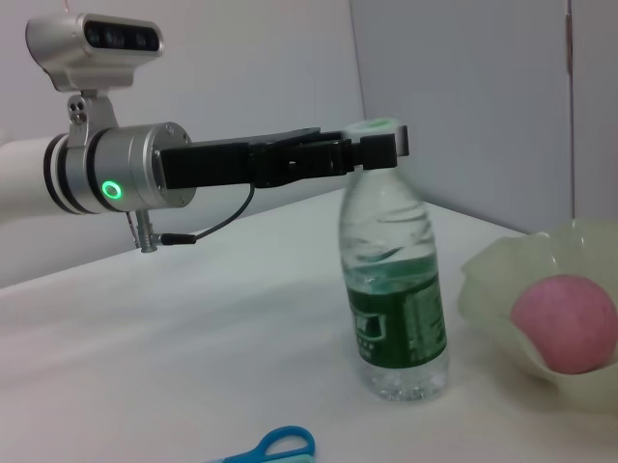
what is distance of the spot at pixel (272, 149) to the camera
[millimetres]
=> 333 millimetres
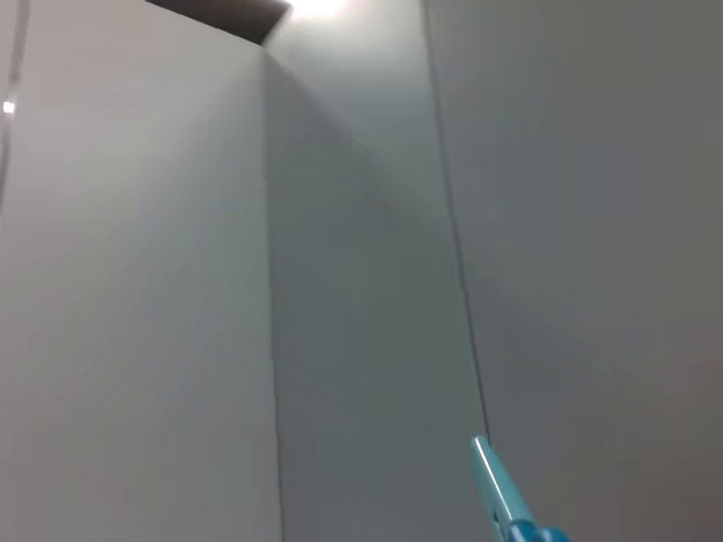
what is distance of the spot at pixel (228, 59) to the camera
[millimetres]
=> 1126 millimetres
